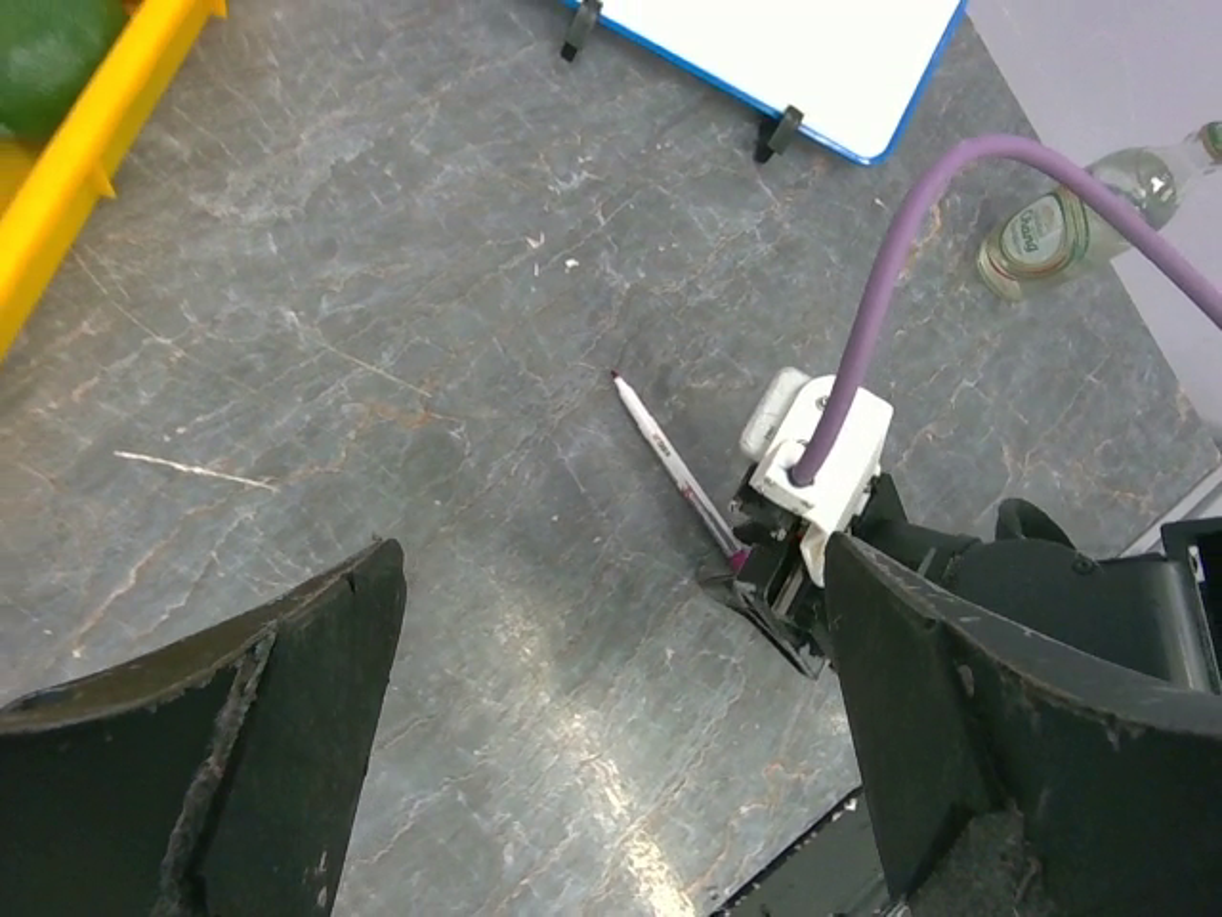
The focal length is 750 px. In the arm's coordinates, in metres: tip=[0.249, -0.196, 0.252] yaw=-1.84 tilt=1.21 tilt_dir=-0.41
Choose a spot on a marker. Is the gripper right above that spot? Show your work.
Marker: at (646, 425)
Where the gripper would land: (437, 645)
Error right in the picture ≈ 0.108 m
Error up in the picture ≈ 0.126 m
Picture right, in the arm's axes = (cos(yaw), sin(yaw)) = (cos(-1.84), sin(-1.84)) = (-0.266, -0.964)
Picture up, in the arm's axes = (-sin(yaw), cos(yaw)) = (0.964, -0.266)
Move = error right × picture right + error up × picture up = 0.108 × (-0.266, -0.964) + 0.126 × (0.964, -0.266) = (0.093, -0.138) m
Target = tip + move = (0.249, -0.196) + (0.093, -0.138) = (0.342, -0.334) m
Distance to move = √(0.093² + (-0.138)²) = 0.166 m
Lined up (within 0.02 m)? 0.166 ≥ 0.02, so no
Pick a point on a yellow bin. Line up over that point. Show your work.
Yellow bin: at (52, 186)
Where the gripper would land: (437, 645)
Error right in the picture ≈ -0.173 m
Error up in the picture ≈ 0.168 m
Picture right, in the arm's axes = (cos(yaw), sin(yaw)) = (cos(-1.84), sin(-1.84)) = (-0.266, -0.964)
Picture up, in the arm's axes = (-sin(yaw), cos(yaw)) = (0.964, -0.266)
Move = error right × picture right + error up × picture up = -0.173 × (-0.266, -0.964) + 0.168 × (0.964, -0.266) = (0.208, 0.122) m
Target = tip + move = (0.249, -0.196) + (0.208, 0.122) = (0.457, -0.074) m
Distance to move = √(0.208² + 0.122²) = 0.241 m
Already lined up (within 0.02 m)? 0.241 ≥ 0.02, so no
